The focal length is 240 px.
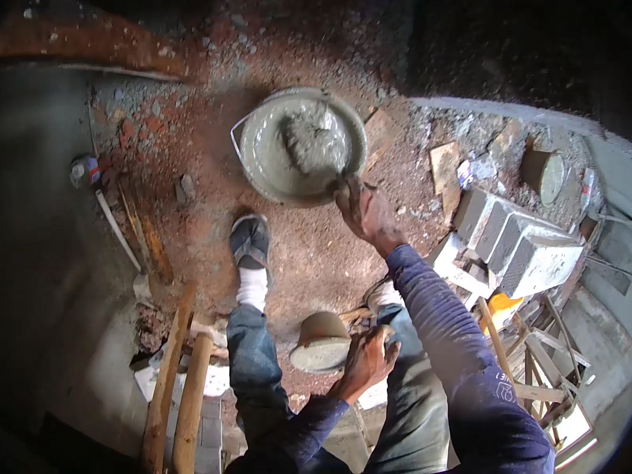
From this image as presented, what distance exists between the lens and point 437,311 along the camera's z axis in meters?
0.323

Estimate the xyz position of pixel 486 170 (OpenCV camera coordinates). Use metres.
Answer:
(0.605, -0.232, 0.680)

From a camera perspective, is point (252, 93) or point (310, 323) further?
point (310, 323)

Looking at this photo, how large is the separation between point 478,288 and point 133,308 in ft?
5.422

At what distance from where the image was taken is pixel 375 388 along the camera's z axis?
47.50 inches

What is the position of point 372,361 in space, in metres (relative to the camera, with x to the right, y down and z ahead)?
(0.100, 0.220, 0.381)

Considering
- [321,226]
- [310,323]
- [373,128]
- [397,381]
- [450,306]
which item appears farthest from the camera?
[310,323]

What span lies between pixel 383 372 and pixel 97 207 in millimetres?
966

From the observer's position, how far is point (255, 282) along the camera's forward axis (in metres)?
0.647

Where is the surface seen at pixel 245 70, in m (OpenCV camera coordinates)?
(-0.165, -0.398, 0.462)

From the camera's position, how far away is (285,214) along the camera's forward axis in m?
0.694

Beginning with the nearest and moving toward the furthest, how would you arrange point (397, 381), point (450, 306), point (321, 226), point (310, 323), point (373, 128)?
point (450, 306) → point (397, 381) → point (373, 128) → point (321, 226) → point (310, 323)

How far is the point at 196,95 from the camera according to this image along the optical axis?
1.556 feet

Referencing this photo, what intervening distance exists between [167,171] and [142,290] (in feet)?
2.068

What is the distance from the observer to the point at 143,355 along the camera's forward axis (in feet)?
3.041

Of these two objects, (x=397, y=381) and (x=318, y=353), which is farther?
(x=318, y=353)

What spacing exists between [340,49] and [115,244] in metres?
1.047

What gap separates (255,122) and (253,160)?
0.085 metres

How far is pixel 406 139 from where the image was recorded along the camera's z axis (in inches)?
24.58

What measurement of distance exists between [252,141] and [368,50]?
369mm

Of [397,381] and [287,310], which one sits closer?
[397,381]

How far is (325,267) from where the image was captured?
80.1 cm

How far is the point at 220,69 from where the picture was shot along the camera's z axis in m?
0.453
